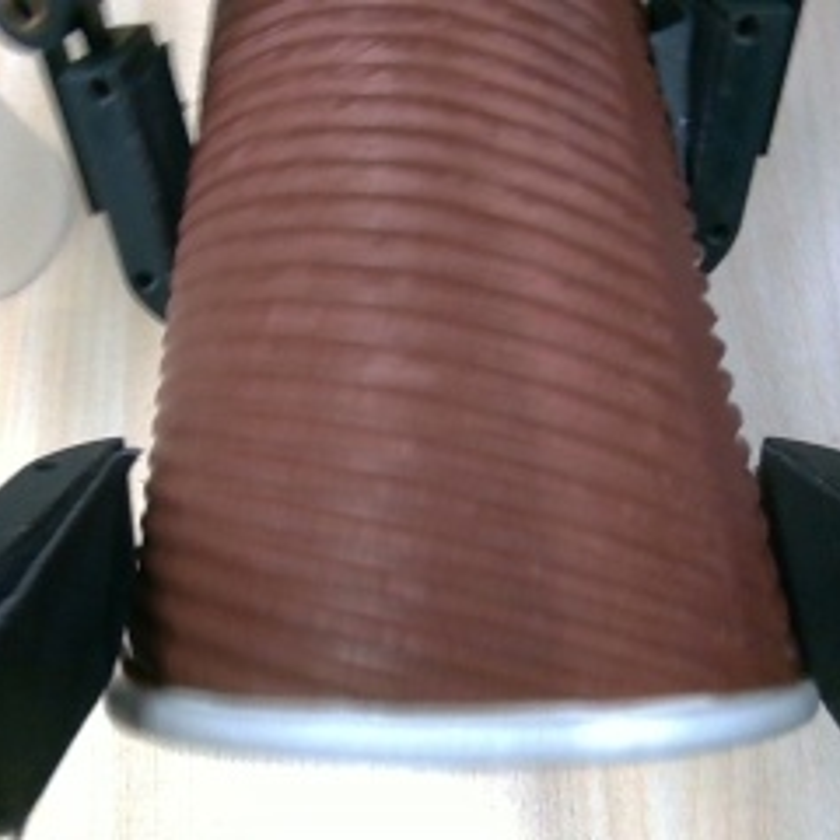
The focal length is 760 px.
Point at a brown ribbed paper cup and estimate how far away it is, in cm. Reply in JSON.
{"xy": [460, 579], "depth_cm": 6.4}
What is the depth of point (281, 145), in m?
0.076
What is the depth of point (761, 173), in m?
0.173
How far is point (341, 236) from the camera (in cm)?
7.1
